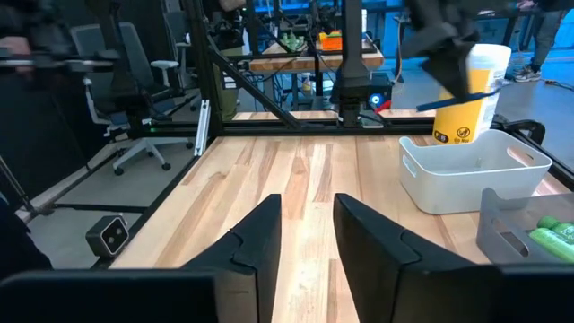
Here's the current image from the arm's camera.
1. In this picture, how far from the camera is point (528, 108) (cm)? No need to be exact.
300
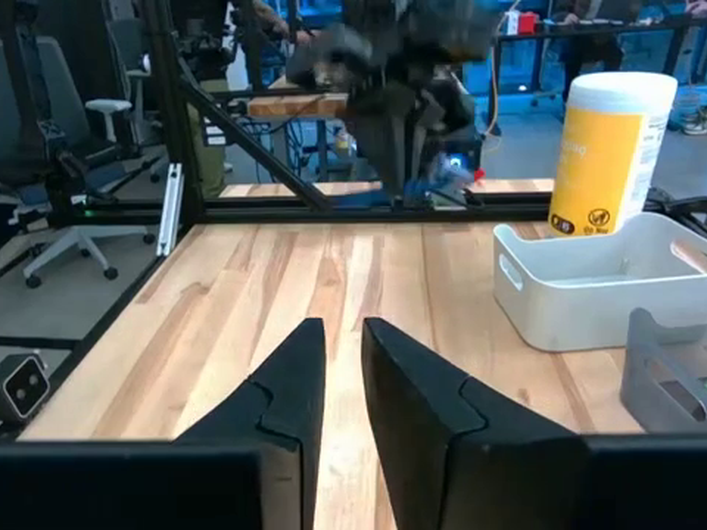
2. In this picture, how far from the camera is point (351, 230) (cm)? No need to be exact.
75
